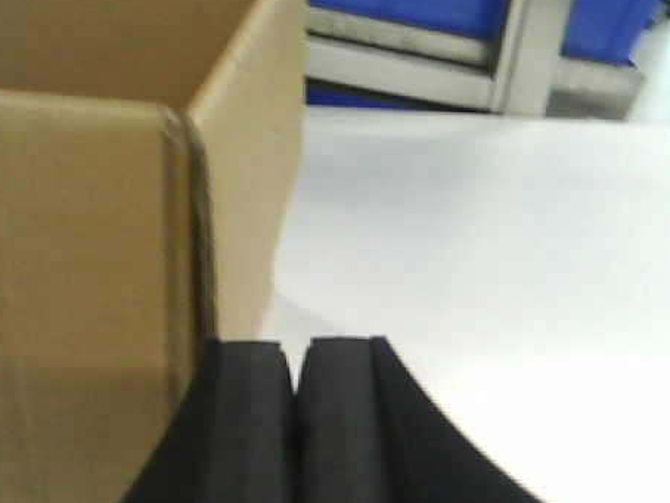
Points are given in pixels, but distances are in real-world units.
The vector from pixel x=422, y=419 to pixel x=545, y=322 has a length of 47.9 centimeters.
Of the pair pixel x=124, y=170 and pixel x=477, y=217, the one farther out is pixel x=477, y=217.
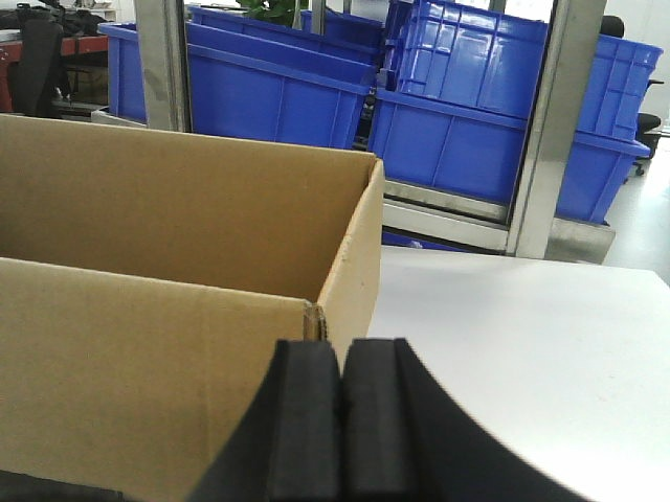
The vector from pixel x=319, y=404 to pixel x=590, y=176 has a length of 91.4 centimeters.
Of the pair pixel x=592, y=252 and pixel x=319, y=404, the one farther out is pixel x=592, y=252.
